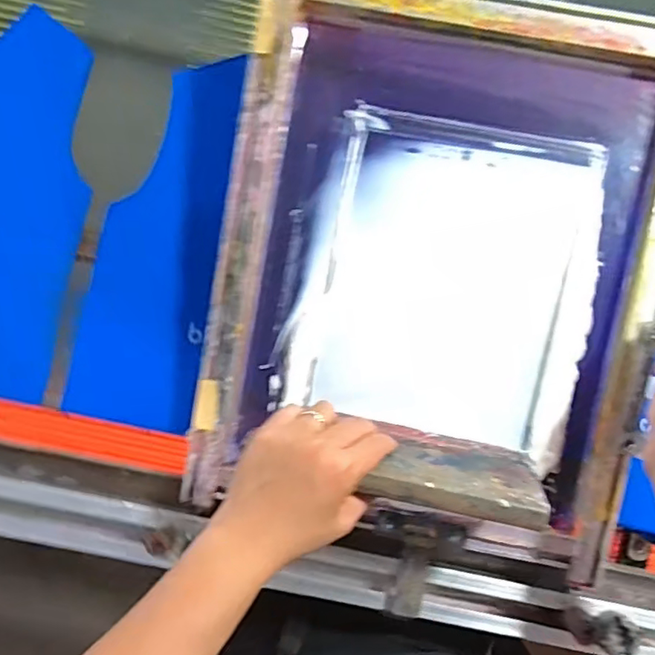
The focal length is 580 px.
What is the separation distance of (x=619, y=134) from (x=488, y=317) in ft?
0.638

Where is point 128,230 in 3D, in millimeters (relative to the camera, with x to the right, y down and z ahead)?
(-200, -93, 634)

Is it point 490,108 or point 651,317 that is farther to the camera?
point 490,108

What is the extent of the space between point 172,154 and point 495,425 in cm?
43.2

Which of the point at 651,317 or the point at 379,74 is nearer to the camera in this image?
the point at 651,317

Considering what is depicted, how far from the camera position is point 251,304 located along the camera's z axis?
22.22 inches

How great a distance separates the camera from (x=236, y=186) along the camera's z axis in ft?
1.803

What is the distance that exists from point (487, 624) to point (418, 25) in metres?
0.540

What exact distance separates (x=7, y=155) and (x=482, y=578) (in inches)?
24.98

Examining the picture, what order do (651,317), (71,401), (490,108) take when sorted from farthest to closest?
1. (71,401)
2. (490,108)
3. (651,317)

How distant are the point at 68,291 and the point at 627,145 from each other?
543 millimetres

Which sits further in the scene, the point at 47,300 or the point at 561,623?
the point at 47,300

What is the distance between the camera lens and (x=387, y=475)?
16.53 inches

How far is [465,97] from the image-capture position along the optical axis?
546 millimetres

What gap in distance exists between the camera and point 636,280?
499mm

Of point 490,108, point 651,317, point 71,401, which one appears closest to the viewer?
point 651,317

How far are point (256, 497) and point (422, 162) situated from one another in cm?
33.7

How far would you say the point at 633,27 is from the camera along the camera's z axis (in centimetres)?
51.2

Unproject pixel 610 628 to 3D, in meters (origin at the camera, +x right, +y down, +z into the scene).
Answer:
(0.262, 0.278, 0.483)

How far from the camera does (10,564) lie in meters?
1.366

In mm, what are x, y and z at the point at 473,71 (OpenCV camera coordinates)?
(132, -221, 542)

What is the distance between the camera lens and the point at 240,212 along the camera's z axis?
0.548 metres

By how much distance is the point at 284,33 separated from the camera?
0.553 m
